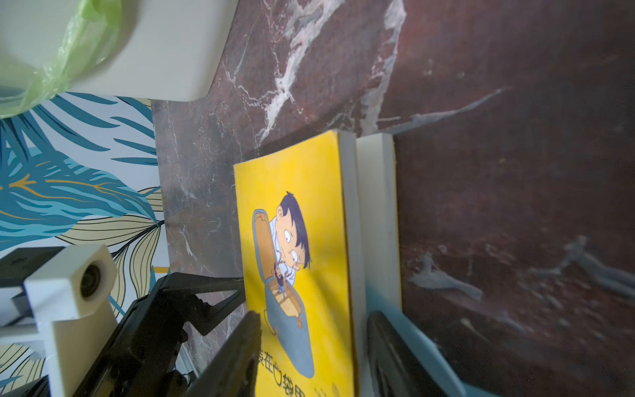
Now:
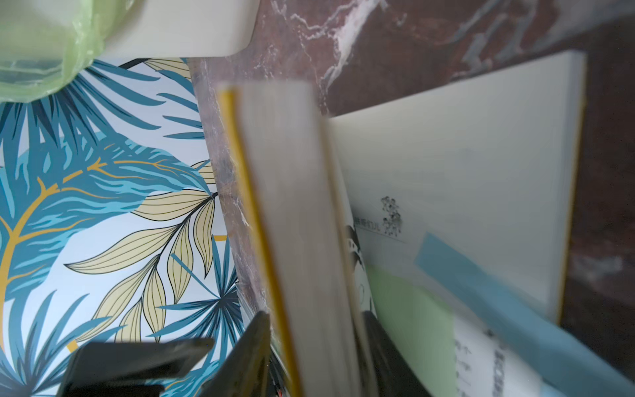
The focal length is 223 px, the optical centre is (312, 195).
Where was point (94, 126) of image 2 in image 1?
[30, 142]
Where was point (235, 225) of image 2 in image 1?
[179, 255]
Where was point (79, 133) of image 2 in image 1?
[8, 147]
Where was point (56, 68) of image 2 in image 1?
[16, 97]
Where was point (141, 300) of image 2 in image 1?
hidden
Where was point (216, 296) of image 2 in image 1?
hidden
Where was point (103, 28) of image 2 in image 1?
[72, 74]
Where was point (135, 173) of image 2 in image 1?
[69, 194]
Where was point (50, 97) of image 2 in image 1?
out of view
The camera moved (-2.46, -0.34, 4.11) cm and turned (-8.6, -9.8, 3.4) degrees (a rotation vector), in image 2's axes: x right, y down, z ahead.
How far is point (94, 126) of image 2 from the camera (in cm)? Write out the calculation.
Match in image 1: (30, 142)
Lens distortion: small
With the camera's turn undone = (30, 142) rotated by (8.6, 9.8, -3.4) degrees = (101, 132)
Parallax in x = 101 - 94 = 7 px, too small to triangulate
Estimated depth ≈ 50.2 cm
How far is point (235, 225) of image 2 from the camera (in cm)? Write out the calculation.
Match in image 1: (179, 255)
Lens distortion: small
With the camera's turn undone = (179, 255) rotated by (8.6, 9.8, -3.4) degrees = (232, 223)
Parallax in x = 232 - 235 = -3 px, too small to triangulate
Estimated depth ≈ 49.1 cm
